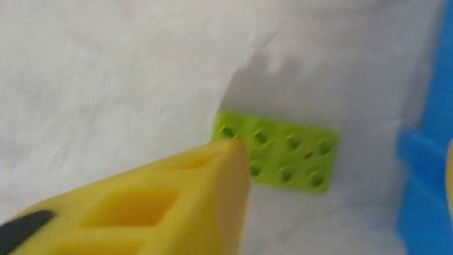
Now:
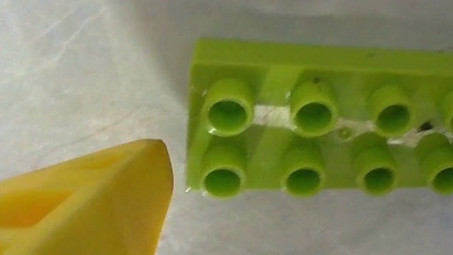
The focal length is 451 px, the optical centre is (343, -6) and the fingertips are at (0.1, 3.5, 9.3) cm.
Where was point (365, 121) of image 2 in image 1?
[281, 147]
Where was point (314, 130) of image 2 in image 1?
[259, 146]
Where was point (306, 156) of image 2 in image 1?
[254, 158]
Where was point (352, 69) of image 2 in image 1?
[277, 123]
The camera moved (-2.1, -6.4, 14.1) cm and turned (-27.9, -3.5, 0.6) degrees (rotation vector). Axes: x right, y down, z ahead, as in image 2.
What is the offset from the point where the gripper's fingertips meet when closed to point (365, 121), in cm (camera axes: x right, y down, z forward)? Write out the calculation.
Same point in image 1: (281, 147)
Lens distortion: small
Corrected for the turn = (281, 147) rotated by (27.9, 3.5, -0.6) degrees = (312, -79)
Disparity in y = -79 - 121 = -200 px
Pixels from centre = -79 - (-6) = -73 px
Depth = (focal length * move down - pixels from centre * move ahead) / disparity = (451 * (-6.4) - (-73) * 14.1) / (-200) = (-2886.4 - (-1029.3)) / (-200) = -1857.1 / (-200) = 9.3 cm
Right of the camera = (x - centre x) * depth / focal length = (365 - 343) * 9.3 / 451 = 0.5 cm
Down from the camera = (y - centre y) * depth / focal length = (121 - (-6)) * 9.3 / 451 = 2.6 cm
From the fingertips = (right, down, depth) - fingertips = (0.5, 2.6, 9.3) - (0.1, 3.5, 9.3) = (0.4, -0.9, 0.0) cm
Between the fingers? yes
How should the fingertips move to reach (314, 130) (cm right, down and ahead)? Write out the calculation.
Same point in image 1: (259, 146)
Lens distortion: small
Corrected for the turn = (259, 146) rotated by (27.9, 3.5, -0.6) degrees = (291, -79)
Disparity in y = -79 - 130 = -209 px
Pixels from centre = -79 - (-6) = -73 px
Depth = (focal length * move down - pixels from centre * move ahead) / disparity = (451 * (-6.4) - (-73) * 14.1) / (-209) = (-2886.4 - (-1029.3)) / (-209) = -1857.1 / (-209) = 8.9 cm
Right of the camera = (x - centre x) * depth / focal length = (314 - 343) * 8.9 / 451 = -0.6 cm
Down from the camera = (y - centre y) * depth / focal length = (130 - (-6)) * 8.9 / 451 = 2.7 cm
From the fingertips = (right, down, depth) - fingertips = (-0.6, 2.7, 8.9) - (0.1, 3.5, 9.3) = (-0.7, -0.8, -0.4) cm
Between the fingers? yes
